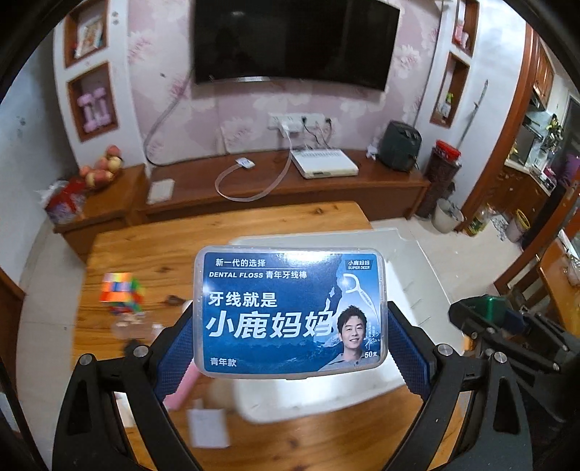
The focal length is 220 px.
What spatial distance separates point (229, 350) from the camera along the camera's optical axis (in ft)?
0.267

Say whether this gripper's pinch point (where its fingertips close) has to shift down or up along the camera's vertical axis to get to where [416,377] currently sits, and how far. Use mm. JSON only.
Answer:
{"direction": "down", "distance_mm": 17}

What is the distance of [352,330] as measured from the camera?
0.089 meters

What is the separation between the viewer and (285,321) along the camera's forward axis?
0.087 metres

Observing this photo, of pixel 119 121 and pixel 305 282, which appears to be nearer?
pixel 305 282

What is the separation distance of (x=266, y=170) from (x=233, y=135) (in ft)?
0.978

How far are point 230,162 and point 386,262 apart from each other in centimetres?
102.2

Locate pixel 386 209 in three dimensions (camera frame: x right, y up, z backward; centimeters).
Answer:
(63.3, 21.9, -137.3)

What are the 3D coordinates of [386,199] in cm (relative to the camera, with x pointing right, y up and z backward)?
(59.9, 27.0, -128.7)

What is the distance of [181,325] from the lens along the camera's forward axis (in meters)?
0.082

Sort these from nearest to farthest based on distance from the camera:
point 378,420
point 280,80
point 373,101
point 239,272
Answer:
point 239,272, point 378,420, point 280,80, point 373,101

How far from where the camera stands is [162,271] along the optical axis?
35.3cm

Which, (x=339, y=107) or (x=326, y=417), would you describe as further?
(x=339, y=107)

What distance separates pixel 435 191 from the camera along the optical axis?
133.7 cm

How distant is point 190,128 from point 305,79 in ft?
2.157

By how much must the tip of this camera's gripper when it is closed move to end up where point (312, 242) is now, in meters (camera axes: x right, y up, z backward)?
(0.033, 0.035, -0.208)

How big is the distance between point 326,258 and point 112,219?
973mm

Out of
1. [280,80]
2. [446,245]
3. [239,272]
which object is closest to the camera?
[239,272]

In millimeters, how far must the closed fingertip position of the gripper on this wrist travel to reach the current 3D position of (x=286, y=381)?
201

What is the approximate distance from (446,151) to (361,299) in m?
1.558

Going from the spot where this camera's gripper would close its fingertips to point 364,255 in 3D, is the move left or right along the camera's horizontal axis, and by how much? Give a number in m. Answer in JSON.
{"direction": "right", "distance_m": 0.035}

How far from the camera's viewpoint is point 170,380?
0.065 m

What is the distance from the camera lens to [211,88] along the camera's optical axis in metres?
0.876

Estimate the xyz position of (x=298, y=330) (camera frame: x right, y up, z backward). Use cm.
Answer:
(0.3, -3.6, -8.7)

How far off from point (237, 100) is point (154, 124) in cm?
47.2

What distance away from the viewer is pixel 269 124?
112.6cm

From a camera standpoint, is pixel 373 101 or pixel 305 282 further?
pixel 373 101
